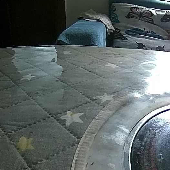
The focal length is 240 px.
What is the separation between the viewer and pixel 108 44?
1602mm

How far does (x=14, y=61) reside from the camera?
0.429 meters

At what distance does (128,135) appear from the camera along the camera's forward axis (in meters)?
0.218

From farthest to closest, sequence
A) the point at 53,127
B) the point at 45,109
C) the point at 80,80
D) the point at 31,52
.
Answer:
the point at 31,52
the point at 80,80
the point at 45,109
the point at 53,127

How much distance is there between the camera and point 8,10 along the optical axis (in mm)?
2260

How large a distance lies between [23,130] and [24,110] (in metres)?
0.039

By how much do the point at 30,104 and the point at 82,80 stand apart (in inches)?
3.55

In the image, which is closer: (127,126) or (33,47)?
(127,126)

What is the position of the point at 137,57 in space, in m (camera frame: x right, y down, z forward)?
(0.098, -0.054, 0.440)

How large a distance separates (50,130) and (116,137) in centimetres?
6.3

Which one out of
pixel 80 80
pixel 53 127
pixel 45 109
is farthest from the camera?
pixel 80 80

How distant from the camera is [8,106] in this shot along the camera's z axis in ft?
0.882

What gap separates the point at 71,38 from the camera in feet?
3.982

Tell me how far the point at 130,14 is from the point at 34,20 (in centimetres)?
98.0

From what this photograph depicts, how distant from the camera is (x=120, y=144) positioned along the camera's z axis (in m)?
0.204

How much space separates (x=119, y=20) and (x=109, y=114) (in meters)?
1.548

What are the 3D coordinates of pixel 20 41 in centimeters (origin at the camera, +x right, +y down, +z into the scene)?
(-63.4, -45.8, 232.6)

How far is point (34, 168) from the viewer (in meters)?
0.174

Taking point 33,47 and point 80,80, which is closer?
point 80,80

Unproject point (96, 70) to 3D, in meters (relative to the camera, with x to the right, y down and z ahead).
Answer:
(0.018, -0.023, 0.373)

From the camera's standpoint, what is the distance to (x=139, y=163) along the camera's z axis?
0.596 feet

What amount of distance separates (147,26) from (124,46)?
0.891 feet
